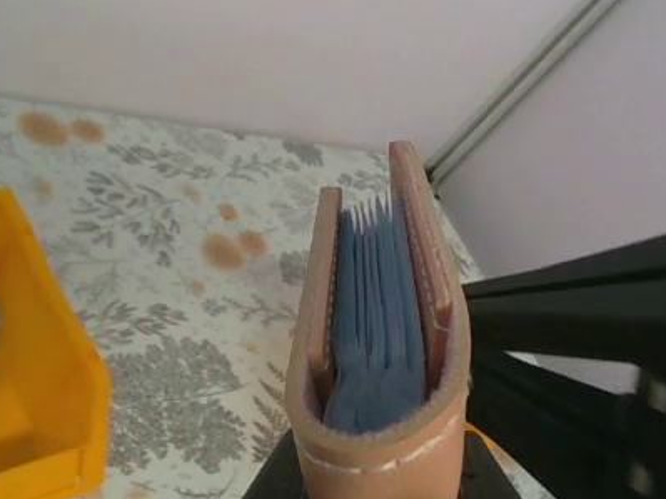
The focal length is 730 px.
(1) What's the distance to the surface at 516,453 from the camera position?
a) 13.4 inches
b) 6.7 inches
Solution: b
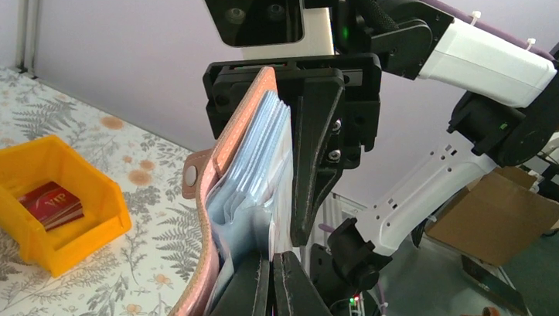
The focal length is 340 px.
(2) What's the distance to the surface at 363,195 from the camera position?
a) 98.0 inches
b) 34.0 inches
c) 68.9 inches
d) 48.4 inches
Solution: b
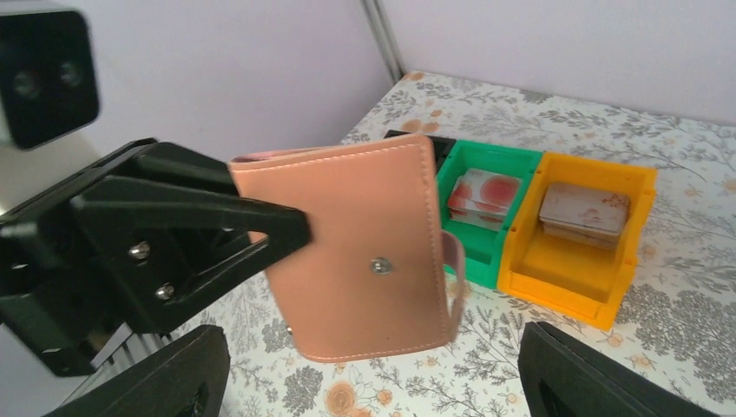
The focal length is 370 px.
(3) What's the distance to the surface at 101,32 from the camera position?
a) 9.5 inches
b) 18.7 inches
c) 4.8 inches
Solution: b
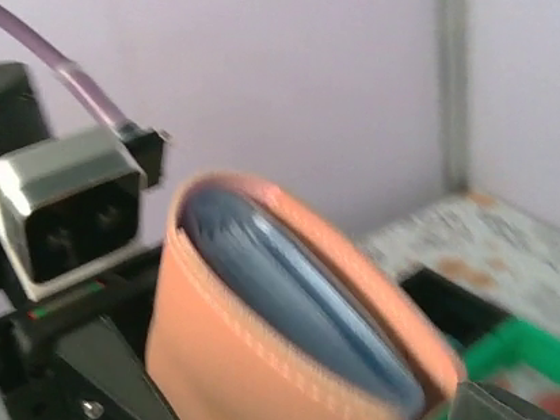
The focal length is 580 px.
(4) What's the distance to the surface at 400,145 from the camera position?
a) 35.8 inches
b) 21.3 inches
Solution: a
